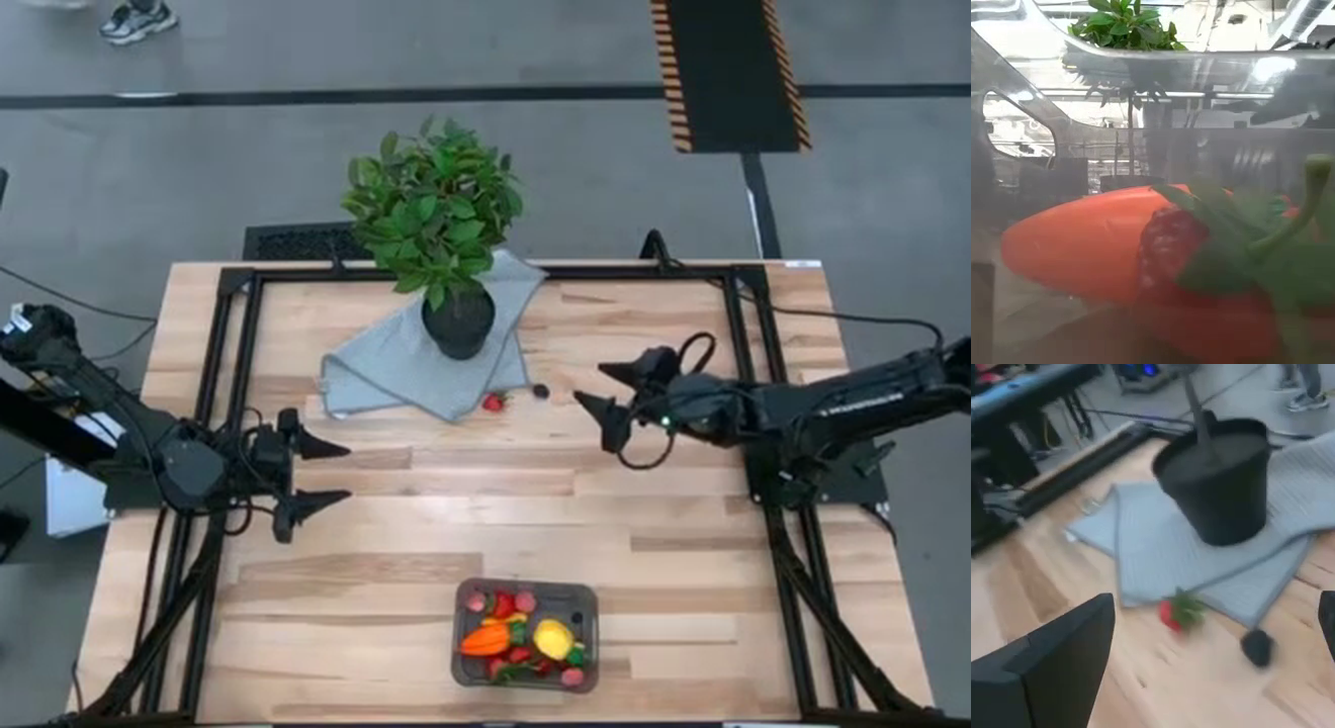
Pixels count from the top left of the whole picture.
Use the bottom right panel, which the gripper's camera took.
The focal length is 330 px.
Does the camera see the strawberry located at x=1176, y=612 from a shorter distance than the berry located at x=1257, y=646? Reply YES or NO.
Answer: NO
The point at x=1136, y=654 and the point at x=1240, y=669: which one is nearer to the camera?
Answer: the point at x=1240, y=669
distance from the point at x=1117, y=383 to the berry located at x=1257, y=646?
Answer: 538.0 cm
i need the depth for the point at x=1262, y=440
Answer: 30.3 cm
